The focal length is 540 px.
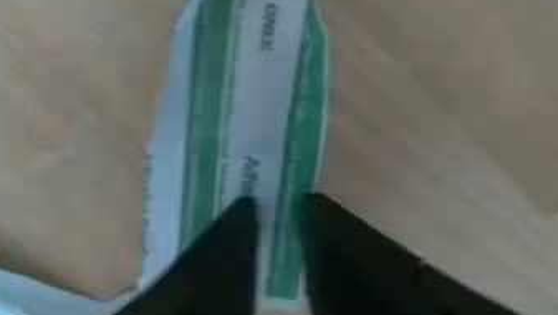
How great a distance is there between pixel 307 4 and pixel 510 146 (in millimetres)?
43

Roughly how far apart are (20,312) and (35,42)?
2.27 inches

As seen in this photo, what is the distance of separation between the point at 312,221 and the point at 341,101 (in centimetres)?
2.1

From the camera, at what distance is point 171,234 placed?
0.336ft

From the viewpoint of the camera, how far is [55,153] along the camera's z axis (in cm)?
10.0

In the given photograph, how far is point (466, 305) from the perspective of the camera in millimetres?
66

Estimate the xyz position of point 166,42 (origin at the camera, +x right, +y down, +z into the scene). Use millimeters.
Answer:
(-20, -20, 91)

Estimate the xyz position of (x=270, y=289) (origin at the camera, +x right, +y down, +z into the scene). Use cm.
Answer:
(-0.2, 2.5, 10.6)

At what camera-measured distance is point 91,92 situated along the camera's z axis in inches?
3.74

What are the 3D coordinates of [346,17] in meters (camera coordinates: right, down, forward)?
(0.011, -0.023, 0.089)

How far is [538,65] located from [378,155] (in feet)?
0.097

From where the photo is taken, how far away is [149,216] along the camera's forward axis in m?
0.103

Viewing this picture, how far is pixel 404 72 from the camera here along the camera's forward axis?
92 millimetres

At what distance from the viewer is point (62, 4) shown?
89mm

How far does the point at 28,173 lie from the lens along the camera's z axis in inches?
3.98

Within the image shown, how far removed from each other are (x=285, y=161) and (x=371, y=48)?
0.94 inches

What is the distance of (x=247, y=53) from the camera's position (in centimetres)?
8.7

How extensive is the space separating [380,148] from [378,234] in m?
0.017
